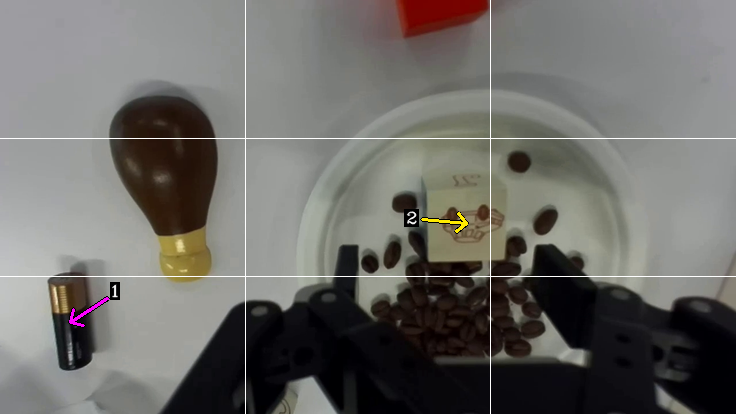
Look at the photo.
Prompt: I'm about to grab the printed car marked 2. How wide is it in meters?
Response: approx. 0.012 m

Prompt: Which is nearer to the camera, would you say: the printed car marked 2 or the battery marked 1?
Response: the printed car

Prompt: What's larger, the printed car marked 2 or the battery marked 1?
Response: the battery

